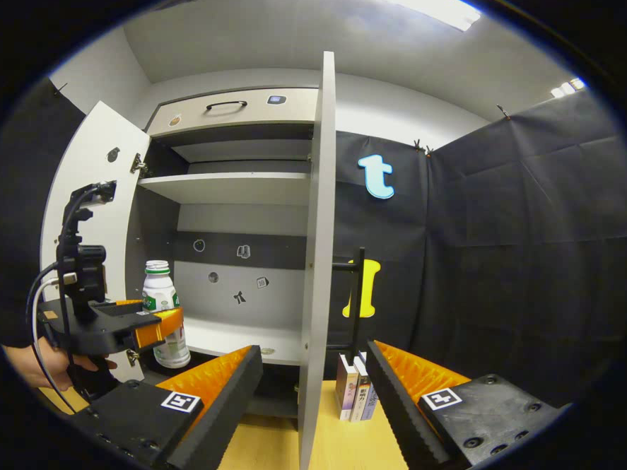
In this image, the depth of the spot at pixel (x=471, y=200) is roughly 87.4 centimetres.
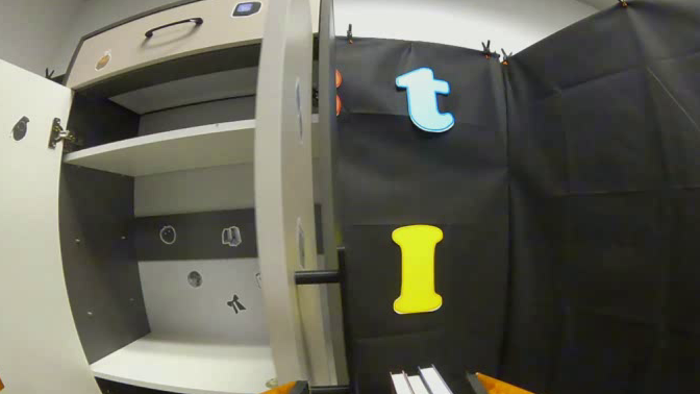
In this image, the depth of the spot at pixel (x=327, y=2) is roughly 46.8 centimetres.
